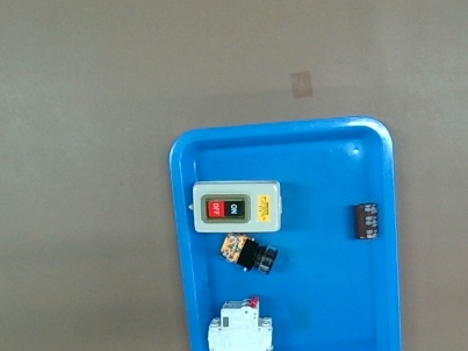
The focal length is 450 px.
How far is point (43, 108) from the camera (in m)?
0.544
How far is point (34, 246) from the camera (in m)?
0.572
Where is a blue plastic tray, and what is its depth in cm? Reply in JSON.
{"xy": [329, 296], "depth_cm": 58.6}
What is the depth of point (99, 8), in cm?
52.6
